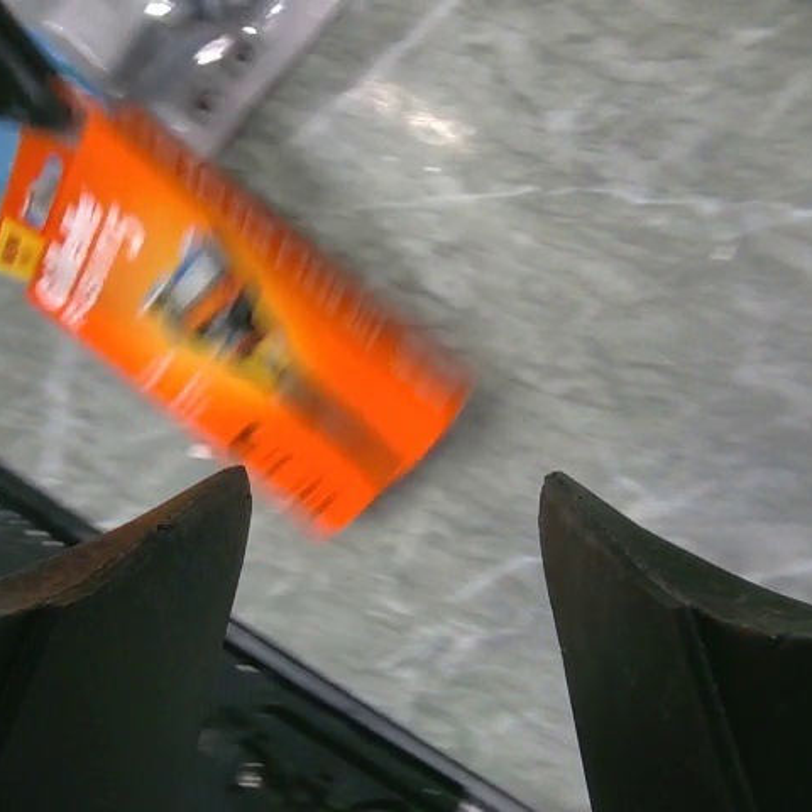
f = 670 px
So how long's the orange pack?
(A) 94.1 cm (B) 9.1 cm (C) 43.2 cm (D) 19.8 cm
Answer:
D
